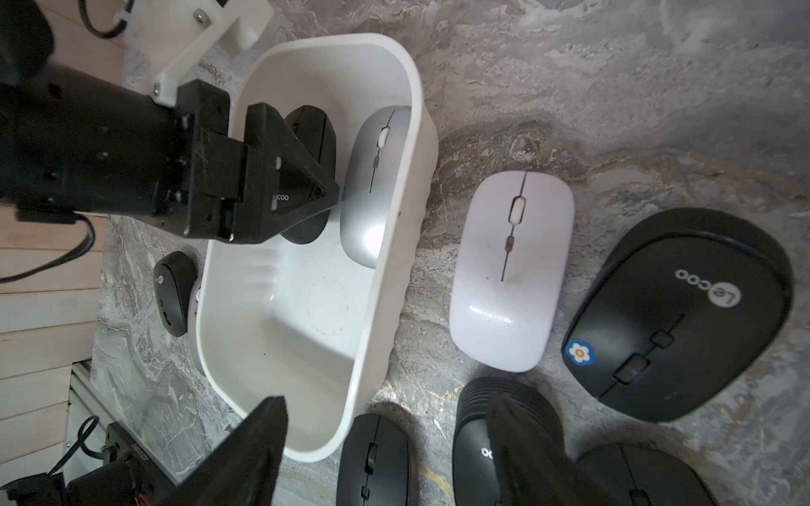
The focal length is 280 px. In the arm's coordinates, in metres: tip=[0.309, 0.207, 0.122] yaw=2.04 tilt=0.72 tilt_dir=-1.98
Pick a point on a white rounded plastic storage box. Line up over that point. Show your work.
White rounded plastic storage box: at (307, 314)
Going straight down, the gripper lands at: (464, 346)
Gap right in the picture: about -0.147 m
Gap up in the picture: about 0.006 m
Picture right, in the arm's axes = (cos(yaw), sin(yaw)) = (cos(2.04), sin(2.04)) = (-0.452, 0.892)
Picture up, in the arm's axes = (-sin(yaw), cos(yaw)) = (-0.892, -0.452)
Move = gap right * picture right + gap up * picture up = -0.147 * (-0.452, 0.892) + 0.006 * (-0.892, -0.452) = (0.061, -0.134) m
Target = tip + move = (0.309, 0.207) + (0.061, -0.134) = (0.370, 0.073) m
Length of the move = sqrt(0.061^2 + (-0.134)^2) = 0.147 m
Already lined up (within 0.02 m)? 0.147 >= 0.02, so no
